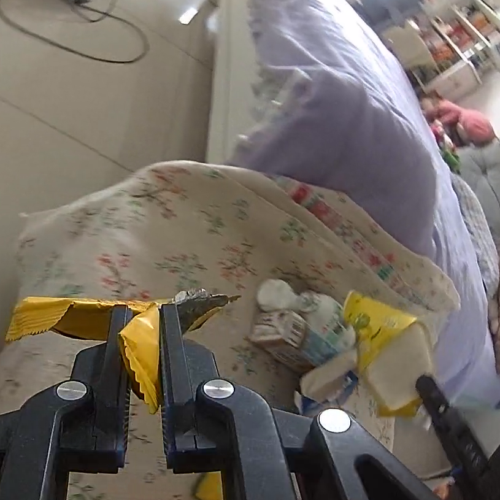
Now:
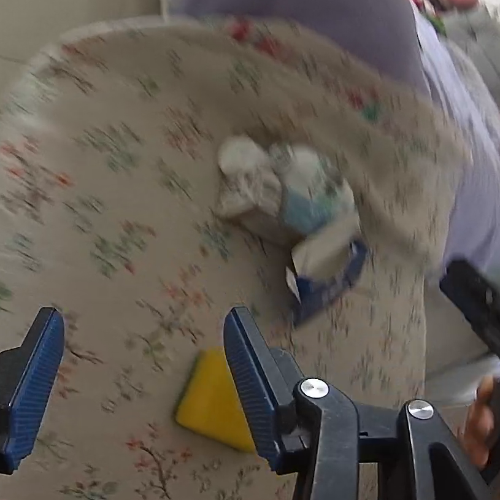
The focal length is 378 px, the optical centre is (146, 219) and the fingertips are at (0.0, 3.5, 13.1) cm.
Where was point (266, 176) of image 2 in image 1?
[295, 317]
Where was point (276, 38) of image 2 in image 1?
[326, 206]
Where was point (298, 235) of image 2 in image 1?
[309, 365]
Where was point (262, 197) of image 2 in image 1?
[289, 333]
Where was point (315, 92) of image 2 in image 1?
[345, 252]
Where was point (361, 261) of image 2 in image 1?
[352, 388]
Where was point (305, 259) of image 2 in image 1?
[310, 383]
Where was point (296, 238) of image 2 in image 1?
[307, 367]
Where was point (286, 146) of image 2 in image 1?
[314, 294]
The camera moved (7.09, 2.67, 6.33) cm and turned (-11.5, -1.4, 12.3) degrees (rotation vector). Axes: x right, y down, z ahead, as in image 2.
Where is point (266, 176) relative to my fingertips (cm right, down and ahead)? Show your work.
Same point in image 1: (295, 317)
Lens distortion: too large to triangulate
Depth by eye ≈ 28.6 cm
Right of the camera ≈ 9.4 cm
Down from the camera ≈ -3.4 cm
From the fingertips = (right, down, depth) − fingertips = (9.4, -3.4, 28.6) − (0.0, 3.5, 13.1) = (9.4, -6.9, 15.5) cm
Is that point where the fingertips would close? no
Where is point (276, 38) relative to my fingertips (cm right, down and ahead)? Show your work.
Same point in image 1: (326, 206)
Lens distortion: large, but it has little effect on this depth
With the camera's turn undone = (326, 206) rotated by (11.5, 1.4, -12.3) degrees = (329, 87)
Shift in x = 329 − 276 = 53 px
Pixels from centre = 329 − 146 = 183 px
Depth = (focal length × move right − pixels from centre × move ahead) / shift = (378 × 7.09 − 183 × 6.33) / 53 = (2680.02 − 1158.39) / 53 = 1521.63 / 53 = 28.7 cm
Right of the camera ≈ 11.3 cm
Down from the camera ≈ -15.8 cm
From the fingertips = (right, down, depth) − fingertips = (11.3, -15.8, 28.7) − (0.0, 3.5, 13.1) = (11.3, -19.3, 15.6) cm
Is that point where the fingertips would close? no
